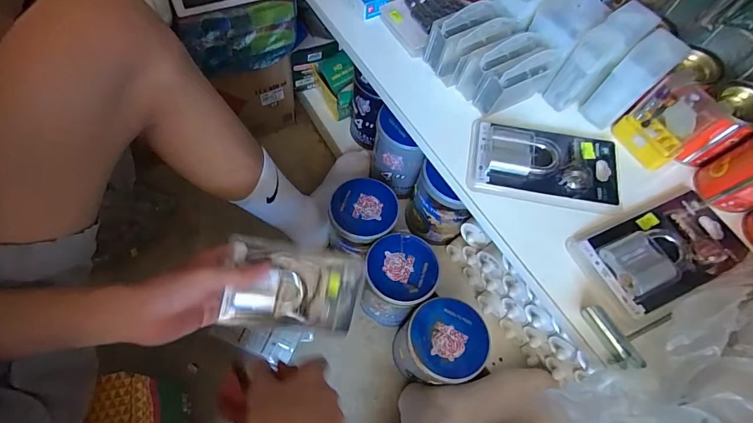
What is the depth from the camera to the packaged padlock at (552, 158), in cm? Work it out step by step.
Edges: (470, 154), (618, 179)
True size parallel to the image plane: about 16.0 cm
Size in the image = sqrt((618 - 470)^2 + (179 - 154)^2) = 150 px
Focal length: about 370 px
Distance = focal length * true size / size in the image = 370 * 16.0 / 150 = 39.5 cm
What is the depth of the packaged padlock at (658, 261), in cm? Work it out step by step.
Edges: (599, 282), (717, 213)
True size parallel to the image plane: about 13.1 cm
Size in the image = sqrt((717 - 599)^2 + (282 - 213)^2) = 137 px
Distance = focal length * true size / size in the image = 370 * 13.1 / 137 = 35.4 cm
